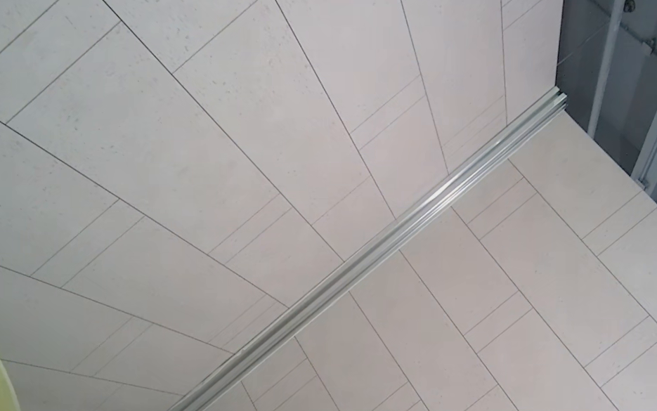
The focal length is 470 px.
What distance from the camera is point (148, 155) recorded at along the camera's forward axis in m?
0.535

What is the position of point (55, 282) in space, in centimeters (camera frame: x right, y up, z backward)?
(-30.0, -8.7, -57.6)

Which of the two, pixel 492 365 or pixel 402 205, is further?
pixel 402 205

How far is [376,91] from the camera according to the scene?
0.635 metres

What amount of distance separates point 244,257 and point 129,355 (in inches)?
8.47

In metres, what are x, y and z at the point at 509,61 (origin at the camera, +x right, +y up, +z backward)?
(0.276, 0.197, -0.727)

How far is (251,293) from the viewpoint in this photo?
768 mm

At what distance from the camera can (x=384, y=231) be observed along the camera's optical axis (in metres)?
0.844

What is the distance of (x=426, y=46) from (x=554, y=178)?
0.339 metres

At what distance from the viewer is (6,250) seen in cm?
52.3

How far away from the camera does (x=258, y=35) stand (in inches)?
20.19

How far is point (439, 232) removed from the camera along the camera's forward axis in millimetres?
831

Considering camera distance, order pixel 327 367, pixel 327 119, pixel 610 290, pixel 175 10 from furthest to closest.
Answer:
pixel 327 367
pixel 610 290
pixel 327 119
pixel 175 10

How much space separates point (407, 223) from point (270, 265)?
0.256 metres

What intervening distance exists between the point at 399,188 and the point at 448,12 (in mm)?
261

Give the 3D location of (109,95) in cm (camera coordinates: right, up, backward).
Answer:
(-18.8, 8.4, -48.3)

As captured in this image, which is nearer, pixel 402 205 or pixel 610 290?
pixel 610 290

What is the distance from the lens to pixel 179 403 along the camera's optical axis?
0.858 meters

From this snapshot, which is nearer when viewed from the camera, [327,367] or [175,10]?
[175,10]

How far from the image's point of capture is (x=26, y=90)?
17.75 inches

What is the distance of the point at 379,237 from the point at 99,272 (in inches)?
17.12

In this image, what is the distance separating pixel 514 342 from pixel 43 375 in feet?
2.193

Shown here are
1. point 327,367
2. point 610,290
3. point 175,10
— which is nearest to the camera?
point 175,10
